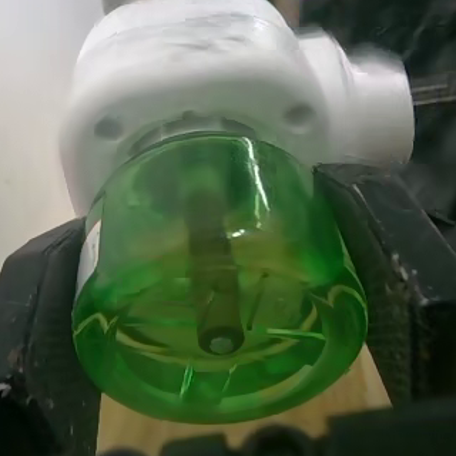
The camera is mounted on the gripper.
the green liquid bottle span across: 3.9 cm
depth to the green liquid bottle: 8.0 cm
